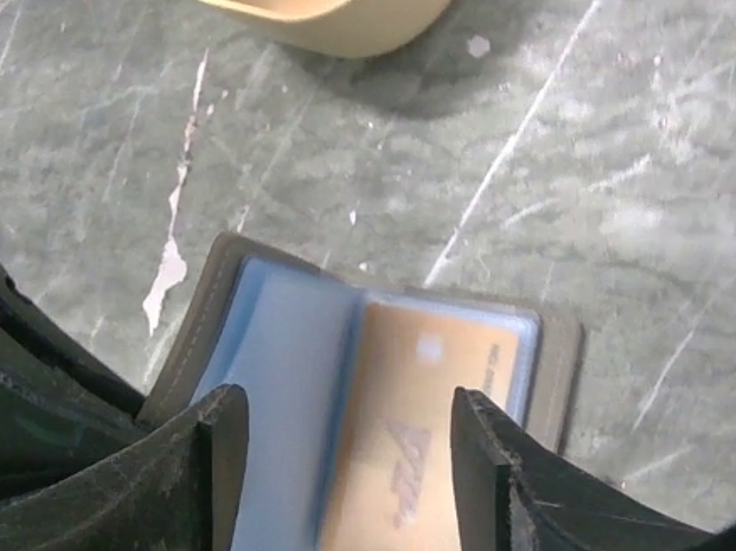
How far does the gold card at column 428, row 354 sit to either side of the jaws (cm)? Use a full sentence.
I need to move sideways to line up with the gold card, and the move is 2.2 cm to the right.
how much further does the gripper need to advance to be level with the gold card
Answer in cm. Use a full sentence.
To be level with the gold card, the gripper must still advance 5.7 cm.
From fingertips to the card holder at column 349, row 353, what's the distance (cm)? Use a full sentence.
From the fingertips, the distance to the card holder comes to 9.0 cm.
